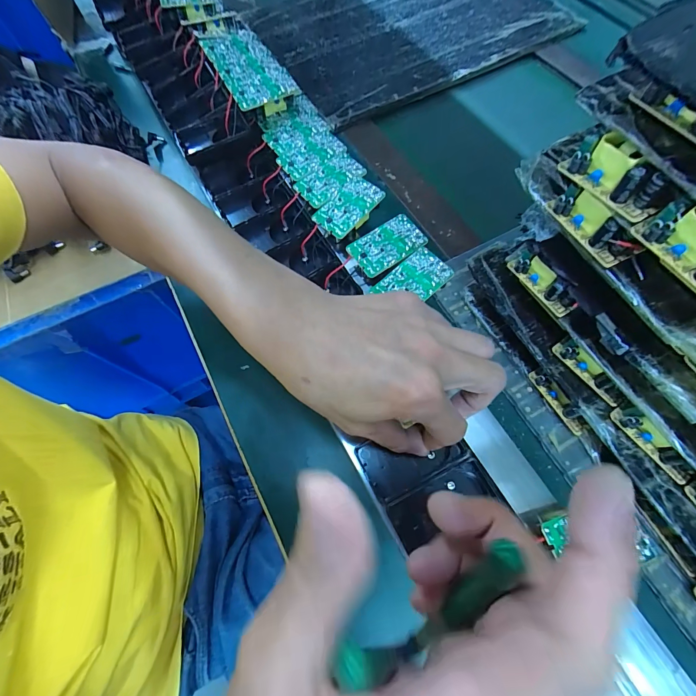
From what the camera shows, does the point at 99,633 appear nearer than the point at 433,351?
No

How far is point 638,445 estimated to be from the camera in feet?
0.850

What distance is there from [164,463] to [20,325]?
0.762 ft

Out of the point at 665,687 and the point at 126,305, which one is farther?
the point at 126,305

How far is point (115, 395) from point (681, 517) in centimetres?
77.7

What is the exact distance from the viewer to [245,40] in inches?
14.44

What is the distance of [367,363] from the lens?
0.175m

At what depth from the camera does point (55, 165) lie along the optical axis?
23.1cm

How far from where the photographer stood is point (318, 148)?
33.5 cm

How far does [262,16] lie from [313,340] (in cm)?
69.7

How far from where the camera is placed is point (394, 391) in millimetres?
172

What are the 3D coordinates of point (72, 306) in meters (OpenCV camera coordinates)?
(-0.331, -0.050, 0.403)

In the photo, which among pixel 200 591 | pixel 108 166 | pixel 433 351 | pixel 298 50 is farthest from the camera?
pixel 298 50

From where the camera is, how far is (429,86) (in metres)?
0.492

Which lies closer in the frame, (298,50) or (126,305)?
(126,305)

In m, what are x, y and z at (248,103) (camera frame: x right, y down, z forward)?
(-0.098, -0.242, 0.332)

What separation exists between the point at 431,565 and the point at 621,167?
247mm

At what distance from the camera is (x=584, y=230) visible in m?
0.232

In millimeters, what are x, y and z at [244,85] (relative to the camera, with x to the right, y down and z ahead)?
(-104, -264, 338)

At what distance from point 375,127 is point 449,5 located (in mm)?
316

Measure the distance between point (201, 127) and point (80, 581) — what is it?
43.3 centimetres

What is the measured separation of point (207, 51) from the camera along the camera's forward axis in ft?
1.148

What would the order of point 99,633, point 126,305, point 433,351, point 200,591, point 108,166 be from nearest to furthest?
1. point 433,351
2. point 108,166
3. point 99,633
4. point 200,591
5. point 126,305
